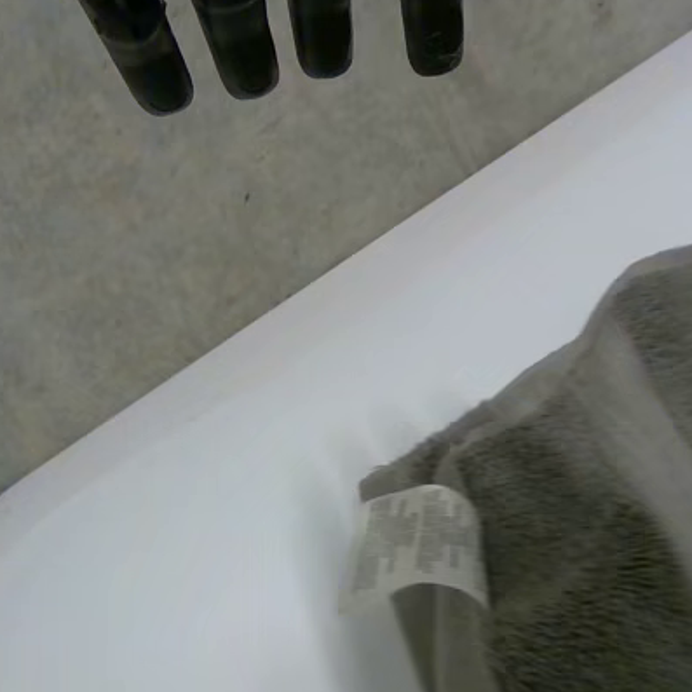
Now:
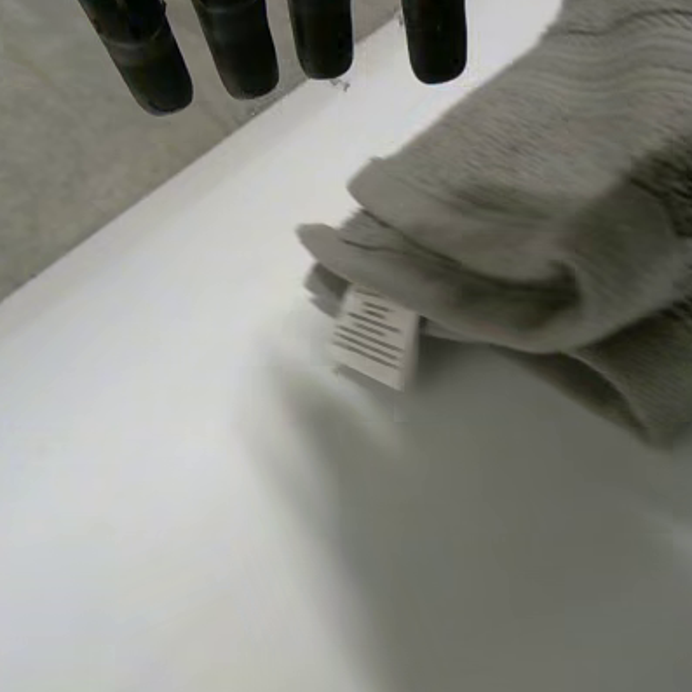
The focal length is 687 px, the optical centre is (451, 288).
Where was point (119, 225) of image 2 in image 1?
[372, 254]
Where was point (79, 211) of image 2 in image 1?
[333, 239]
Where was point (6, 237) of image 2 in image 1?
[271, 258]
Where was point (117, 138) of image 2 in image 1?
[374, 173]
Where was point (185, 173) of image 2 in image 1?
[433, 209]
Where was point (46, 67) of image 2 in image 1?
[323, 105]
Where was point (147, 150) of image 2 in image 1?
[397, 186]
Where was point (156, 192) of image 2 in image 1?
[403, 225]
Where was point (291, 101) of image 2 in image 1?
[537, 146]
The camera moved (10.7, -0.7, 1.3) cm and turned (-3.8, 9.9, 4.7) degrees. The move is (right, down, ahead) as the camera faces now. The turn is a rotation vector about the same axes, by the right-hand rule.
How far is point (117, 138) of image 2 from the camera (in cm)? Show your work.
Match in image 1: (374, 173)
Lens distortion: small
Without the rotation = (374, 173) rotated by (3.8, -9.9, -4.7) degrees = (237, 132)
Disparity in x = 237 - 117 = 120 px
Pixels from centre = 237 - 451 = -214 px
Depth = (focal length × move right - pixels from centre × move ahead) / disparity = (687 × 10.7 - (-214) × 1.3) / 120 = (7350.9 - (-278.2)) / 120 = 7629.1 / 120 = 63.6 cm
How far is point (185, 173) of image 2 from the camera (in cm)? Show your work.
Match in image 1: (433, 209)
Lens distortion: small
Without the rotation = (433, 209) rotated by (3.8, -9.9, -4.7) degrees = (303, 167)
Disparity in x = 303 - 185 = 118 px
Pixels from centre = 303 - 451 = -148 px
Depth = (focal length × move right - pixels from centre × move ahead) / disparity = (687 × 10.7 - (-148) × 1.3) / 118 = (7350.9 - (-192.4)) / 118 = 7543.3 / 118 = 63.9 cm
